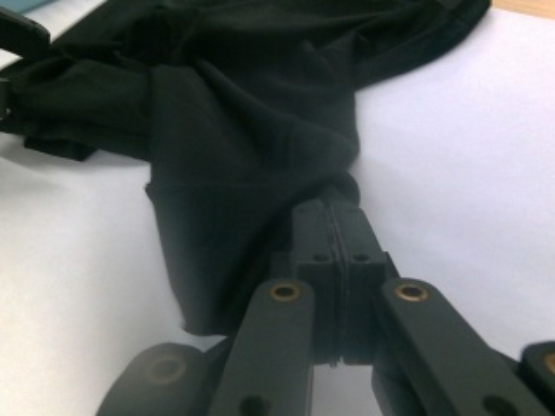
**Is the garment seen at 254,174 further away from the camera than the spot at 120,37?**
No.

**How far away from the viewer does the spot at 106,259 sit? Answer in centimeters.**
18.4 centimeters.

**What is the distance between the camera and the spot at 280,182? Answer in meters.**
0.179 meters.

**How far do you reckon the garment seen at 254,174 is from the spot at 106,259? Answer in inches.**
3.2 inches.

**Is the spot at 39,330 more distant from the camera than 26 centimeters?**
No.

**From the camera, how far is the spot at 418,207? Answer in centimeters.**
18.3 centimeters.

